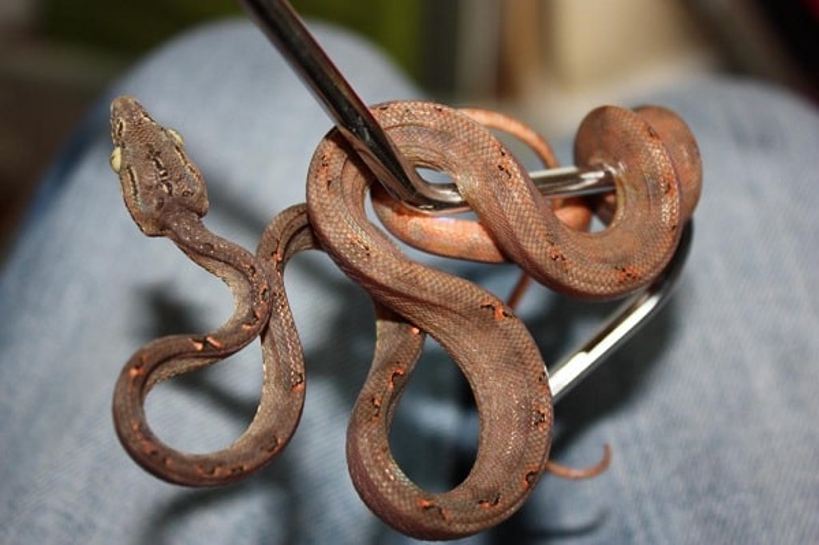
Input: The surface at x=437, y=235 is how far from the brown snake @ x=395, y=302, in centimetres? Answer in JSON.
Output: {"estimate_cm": 2.3}
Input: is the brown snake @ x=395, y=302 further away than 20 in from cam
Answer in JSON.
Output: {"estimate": false}
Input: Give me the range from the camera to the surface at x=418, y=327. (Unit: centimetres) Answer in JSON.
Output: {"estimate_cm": 28.1}
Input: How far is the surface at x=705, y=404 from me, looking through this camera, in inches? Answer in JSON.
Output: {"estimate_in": 15.3}
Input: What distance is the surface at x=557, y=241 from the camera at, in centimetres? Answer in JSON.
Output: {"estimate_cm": 27.9}
